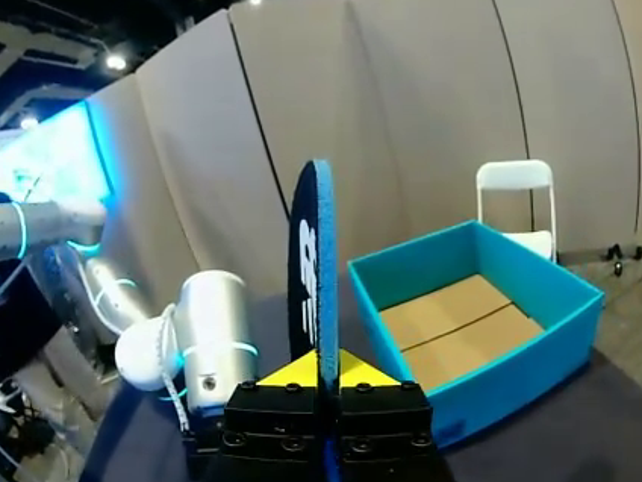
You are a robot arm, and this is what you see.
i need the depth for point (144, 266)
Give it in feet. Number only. 6
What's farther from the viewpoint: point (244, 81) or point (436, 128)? point (436, 128)
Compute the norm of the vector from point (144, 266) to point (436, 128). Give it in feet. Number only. 7
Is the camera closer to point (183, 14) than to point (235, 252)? No.
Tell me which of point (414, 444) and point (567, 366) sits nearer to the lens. point (414, 444)
